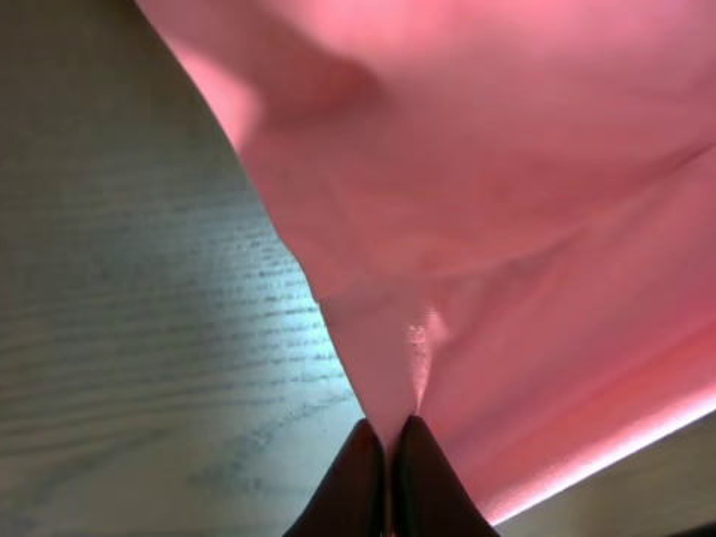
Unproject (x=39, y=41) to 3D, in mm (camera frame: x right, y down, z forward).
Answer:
(-85, -61, 133)

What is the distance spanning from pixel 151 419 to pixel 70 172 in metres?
0.101

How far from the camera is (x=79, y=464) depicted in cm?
19.9

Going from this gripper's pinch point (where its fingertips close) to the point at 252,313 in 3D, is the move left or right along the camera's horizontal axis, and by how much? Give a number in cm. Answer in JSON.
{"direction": "left", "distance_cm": 4.3}

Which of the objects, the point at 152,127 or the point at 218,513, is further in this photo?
the point at 218,513

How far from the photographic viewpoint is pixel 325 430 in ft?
0.713

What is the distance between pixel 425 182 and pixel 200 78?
0.075 metres

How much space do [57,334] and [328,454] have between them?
12.2 cm

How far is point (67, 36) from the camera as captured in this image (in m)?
0.134

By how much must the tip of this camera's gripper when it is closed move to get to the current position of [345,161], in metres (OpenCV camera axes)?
(-0.008, -0.068, 0.060)

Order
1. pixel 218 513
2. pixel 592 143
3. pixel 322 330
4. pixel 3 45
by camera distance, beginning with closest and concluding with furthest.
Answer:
pixel 3 45 → pixel 592 143 → pixel 322 330 → pixel 218 513

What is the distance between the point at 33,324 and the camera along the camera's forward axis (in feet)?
0.553

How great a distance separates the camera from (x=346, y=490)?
6.5 cm

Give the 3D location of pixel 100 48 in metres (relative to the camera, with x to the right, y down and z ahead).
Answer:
(-0.071, -0.061, 0.136)

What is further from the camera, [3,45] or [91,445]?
[91,445]

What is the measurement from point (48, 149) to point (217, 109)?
50 mm

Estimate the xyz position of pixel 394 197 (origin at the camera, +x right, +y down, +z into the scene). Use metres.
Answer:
(0.012, -0.023, 0.159)

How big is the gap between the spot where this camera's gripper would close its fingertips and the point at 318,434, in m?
0.130

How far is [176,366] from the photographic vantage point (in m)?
0.187

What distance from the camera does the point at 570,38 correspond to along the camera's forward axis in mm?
147

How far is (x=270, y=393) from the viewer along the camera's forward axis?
20.1 centimetres

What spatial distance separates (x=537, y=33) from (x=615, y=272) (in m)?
0.082

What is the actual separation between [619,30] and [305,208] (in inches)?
4.52

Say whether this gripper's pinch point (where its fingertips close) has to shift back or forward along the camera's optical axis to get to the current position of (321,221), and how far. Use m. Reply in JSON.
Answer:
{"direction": "forward", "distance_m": 0.064}

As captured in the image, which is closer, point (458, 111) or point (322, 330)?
point (458, 111)

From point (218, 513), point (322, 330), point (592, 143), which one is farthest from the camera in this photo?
point (218, 513)

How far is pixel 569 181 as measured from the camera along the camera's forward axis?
0.162 m
